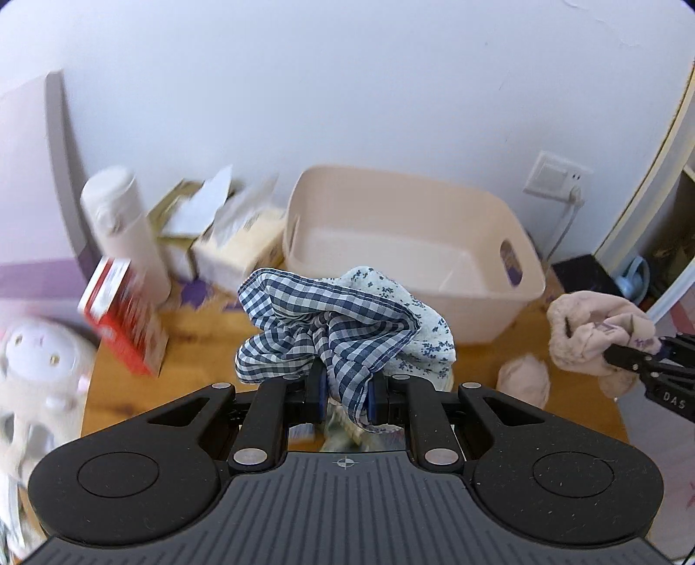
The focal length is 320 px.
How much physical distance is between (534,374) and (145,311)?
42.3 cm

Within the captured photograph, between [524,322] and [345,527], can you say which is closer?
[345,527]

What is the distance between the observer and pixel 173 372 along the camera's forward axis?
12.11 inches

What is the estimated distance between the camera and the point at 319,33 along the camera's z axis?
0.296 m

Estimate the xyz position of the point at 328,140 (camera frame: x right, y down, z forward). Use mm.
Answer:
(-33, -214, 428)

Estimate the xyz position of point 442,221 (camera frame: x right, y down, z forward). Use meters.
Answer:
(0.132, -0.099, 0.448)

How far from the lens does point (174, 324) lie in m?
0.347

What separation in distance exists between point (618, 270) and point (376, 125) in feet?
2.312

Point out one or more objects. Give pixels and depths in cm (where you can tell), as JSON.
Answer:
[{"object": "wooden table", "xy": [209, 330], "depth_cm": 35.3}, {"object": "bunched blue-check cloth", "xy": [322, 330]}, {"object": "beige bin", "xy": [491, 299]}, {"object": "red box", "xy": [124, 312]}, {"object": "white bottle", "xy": [124, 221]}]

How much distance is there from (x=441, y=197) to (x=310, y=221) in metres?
0.182

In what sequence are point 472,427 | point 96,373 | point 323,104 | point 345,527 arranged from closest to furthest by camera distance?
point 345,527
point 472,427
point 96,373
point 323,104

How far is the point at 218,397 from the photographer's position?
8.5 cm

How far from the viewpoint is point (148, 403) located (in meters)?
0.276

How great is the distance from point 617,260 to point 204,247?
870mm

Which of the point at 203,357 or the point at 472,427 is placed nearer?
the point at 472,427

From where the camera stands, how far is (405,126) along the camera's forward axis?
1.408 ft

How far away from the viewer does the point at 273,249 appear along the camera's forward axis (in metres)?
0.385

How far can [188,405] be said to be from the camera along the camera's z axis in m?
0.083
